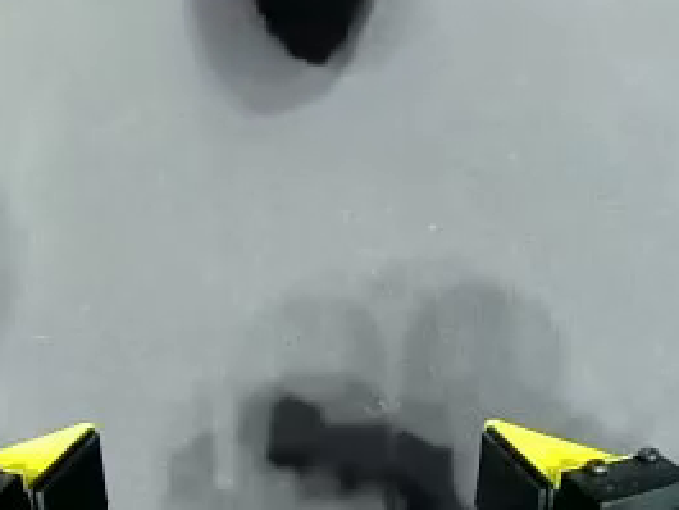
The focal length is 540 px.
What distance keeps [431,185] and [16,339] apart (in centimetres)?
23.1

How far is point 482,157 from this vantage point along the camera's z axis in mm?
260

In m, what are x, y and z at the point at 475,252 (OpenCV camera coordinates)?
(0.063, -0.001, 0.249)

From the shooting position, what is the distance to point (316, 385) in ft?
0.78

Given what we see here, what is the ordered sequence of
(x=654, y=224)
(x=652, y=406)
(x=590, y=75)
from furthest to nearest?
(x=590, y=75)
(x=654, y=224)
(x=652, y=406)

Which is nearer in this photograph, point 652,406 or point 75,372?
point 652,406

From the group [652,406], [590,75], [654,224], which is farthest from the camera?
[590,75]

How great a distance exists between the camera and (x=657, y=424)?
0.722 ft

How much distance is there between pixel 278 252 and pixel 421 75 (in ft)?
0.39

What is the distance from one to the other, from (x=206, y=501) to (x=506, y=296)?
16.7 cm

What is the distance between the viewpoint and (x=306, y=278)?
25.1 cm

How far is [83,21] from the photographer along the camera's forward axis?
0.30m

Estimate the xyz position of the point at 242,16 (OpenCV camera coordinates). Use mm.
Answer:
(-55, -140, 293)

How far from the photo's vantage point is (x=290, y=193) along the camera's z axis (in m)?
0.26

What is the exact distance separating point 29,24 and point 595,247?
381 millimetres

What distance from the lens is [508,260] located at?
0.809ft

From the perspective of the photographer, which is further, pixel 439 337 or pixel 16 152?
pixel 16 152

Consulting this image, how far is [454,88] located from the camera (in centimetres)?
27.1

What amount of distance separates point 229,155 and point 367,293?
10.0 cm

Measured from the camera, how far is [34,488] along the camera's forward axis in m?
0.08

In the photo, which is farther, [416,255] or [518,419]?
[416,255]

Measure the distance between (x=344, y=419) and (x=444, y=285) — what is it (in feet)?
0.25

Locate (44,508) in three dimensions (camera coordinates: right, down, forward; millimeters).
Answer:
(-51, 45, 78)
